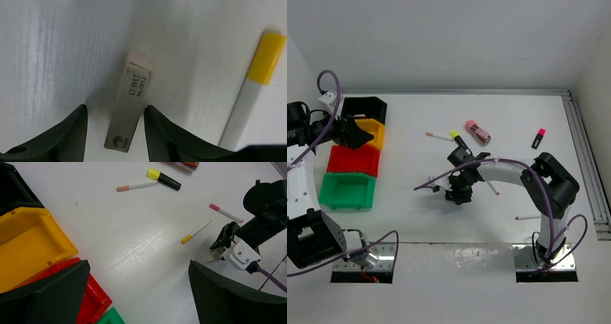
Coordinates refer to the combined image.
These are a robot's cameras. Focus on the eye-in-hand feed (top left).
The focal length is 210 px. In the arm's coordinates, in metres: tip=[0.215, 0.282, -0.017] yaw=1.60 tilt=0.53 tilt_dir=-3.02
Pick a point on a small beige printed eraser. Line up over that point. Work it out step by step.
Small beige printed eraser: at (128, 110)
Where the gripper would land: (116, 111)
Error right in the image ≈ 0.009 m
Error up in the image ≈ 0.012 m
Image right, in the arm's axes = (cos(yaw), sin(yaw)) = (cos(1.60), sin(1.60)) = (-0.029, 1.000)
Image up, in the arm's axes = (-sin(yaw), cos(yaw)) = (-1.000, -0.029)
Move = error right · image right + error up · image up = 0.009 · (-0.029, 1.000) + 0.012 · (-1.000, -0.029) = (-0.012, 0.009) m
Goal = tip + move = (0.215, 0.282) + (-0.012, 0.009) = (0.203, 0.291) m
Length of the move = √((-0.012)² + 0.009²) = 0.015 m
Already lined up (within 0.02 m)? 0.015 < 0.02, so yes
